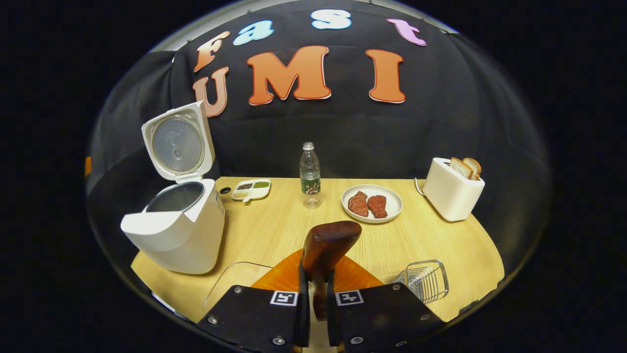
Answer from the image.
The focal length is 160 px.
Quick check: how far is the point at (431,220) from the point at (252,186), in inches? approx. 28.8 in
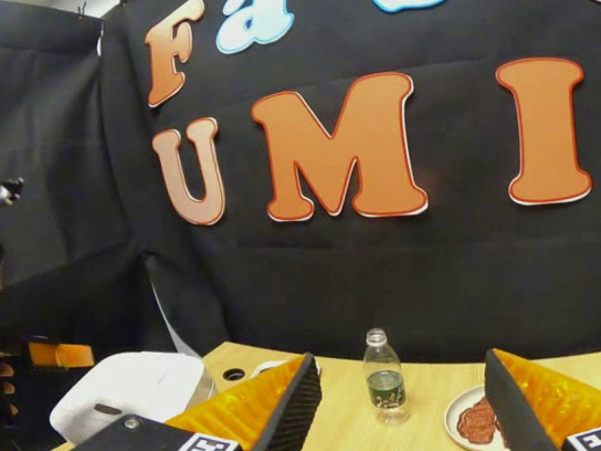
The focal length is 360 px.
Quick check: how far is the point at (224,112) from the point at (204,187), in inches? approx. 8.4 in
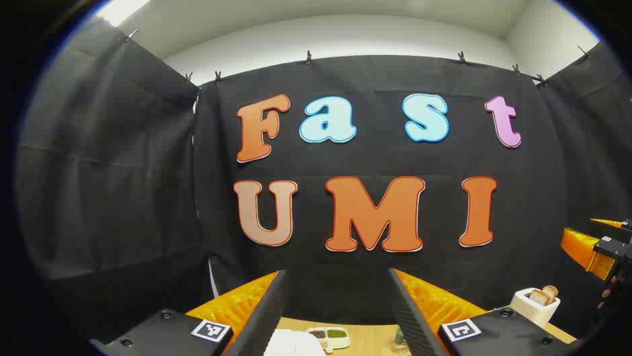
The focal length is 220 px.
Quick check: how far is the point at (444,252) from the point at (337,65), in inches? approx. 39.7 in
